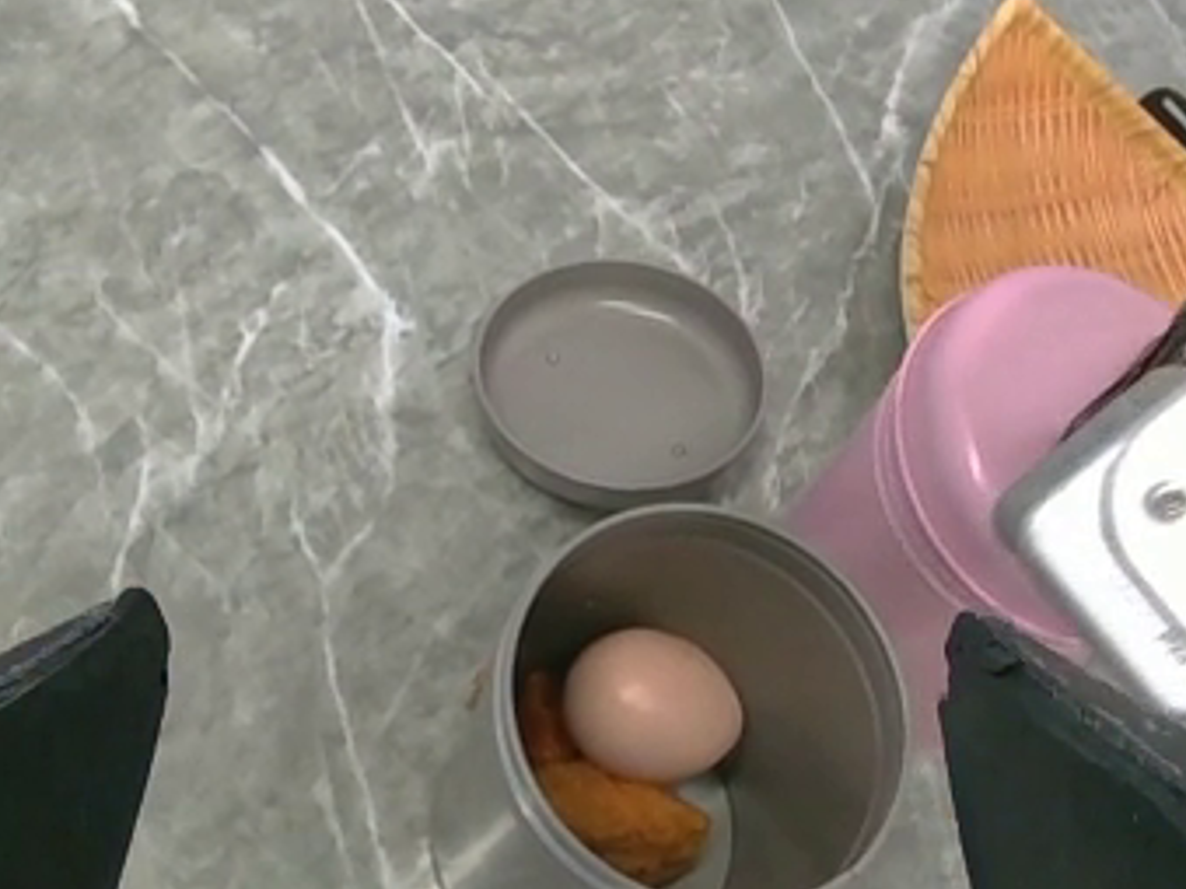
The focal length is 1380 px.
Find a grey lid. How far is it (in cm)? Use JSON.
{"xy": [620, 379], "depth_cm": 54.5}
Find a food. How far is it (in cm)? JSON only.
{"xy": [652, 712], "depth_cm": 41.5}
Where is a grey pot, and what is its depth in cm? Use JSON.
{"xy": [715, 575], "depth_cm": 39.6}
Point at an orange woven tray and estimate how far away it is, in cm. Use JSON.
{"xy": [1047, 169], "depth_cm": 62.8}
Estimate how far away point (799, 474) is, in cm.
55.3
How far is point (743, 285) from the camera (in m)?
0.589
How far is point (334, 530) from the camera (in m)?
0.499
